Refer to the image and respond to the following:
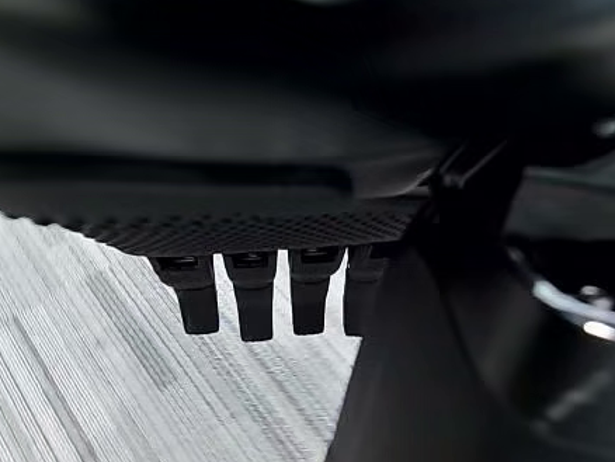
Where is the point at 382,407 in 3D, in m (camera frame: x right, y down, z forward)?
(0.014, 0.033, 0.077)

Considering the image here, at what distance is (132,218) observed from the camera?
7.4 cm

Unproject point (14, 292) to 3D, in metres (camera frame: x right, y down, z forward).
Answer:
(-0.472, 0.099, 0.653)

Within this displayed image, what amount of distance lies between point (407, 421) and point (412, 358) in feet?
0.038

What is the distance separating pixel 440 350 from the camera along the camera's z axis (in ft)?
0.213

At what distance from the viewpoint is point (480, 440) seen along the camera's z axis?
0.061 meters

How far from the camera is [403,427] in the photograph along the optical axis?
7.2cm

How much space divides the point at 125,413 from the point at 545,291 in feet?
2.051

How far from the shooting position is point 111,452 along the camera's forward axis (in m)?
0.530

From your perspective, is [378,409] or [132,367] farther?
[132,367]

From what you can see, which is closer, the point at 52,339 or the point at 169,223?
the point at 169,223

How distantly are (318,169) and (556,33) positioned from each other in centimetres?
3.2

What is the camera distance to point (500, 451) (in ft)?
0.197

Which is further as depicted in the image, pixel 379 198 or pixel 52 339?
pixel 52 339

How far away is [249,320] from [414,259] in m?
0.094

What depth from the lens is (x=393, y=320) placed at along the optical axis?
7.6cm

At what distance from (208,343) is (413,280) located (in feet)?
1.900

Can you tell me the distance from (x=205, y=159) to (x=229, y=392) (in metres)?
0.564

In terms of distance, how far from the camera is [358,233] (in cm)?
8.2

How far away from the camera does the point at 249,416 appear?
21.70 inches

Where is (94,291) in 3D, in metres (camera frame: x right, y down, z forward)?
(-0.338, 0.095, 0.650)
